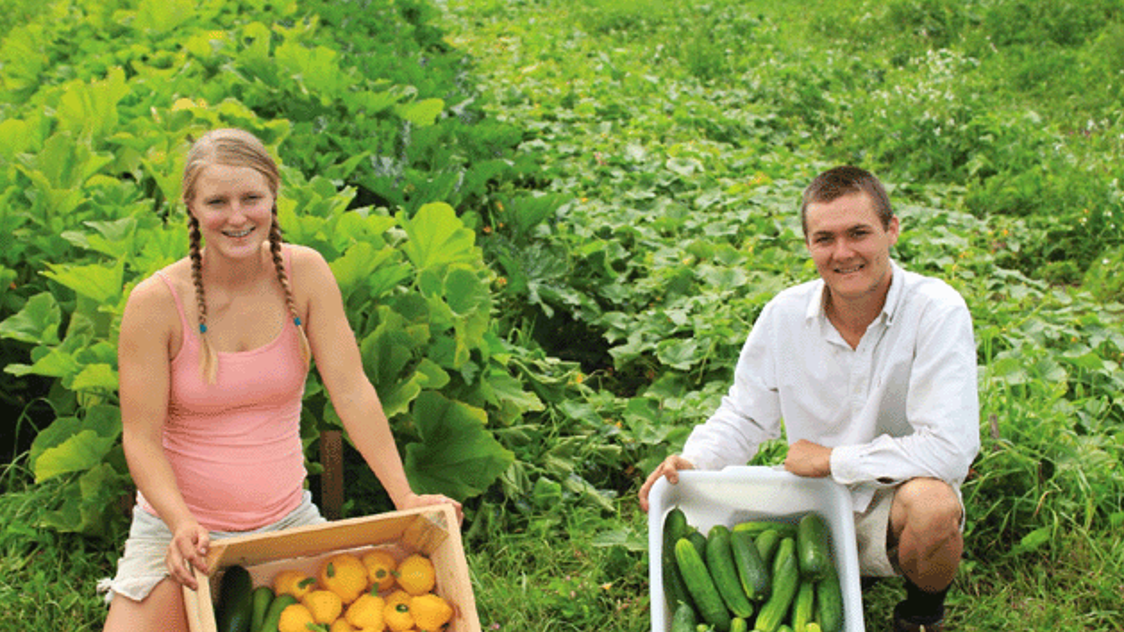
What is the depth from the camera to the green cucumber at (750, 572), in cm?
298.8
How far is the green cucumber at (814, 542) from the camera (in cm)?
294.1
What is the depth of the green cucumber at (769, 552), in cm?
304.7
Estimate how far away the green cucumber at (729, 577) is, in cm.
298.2
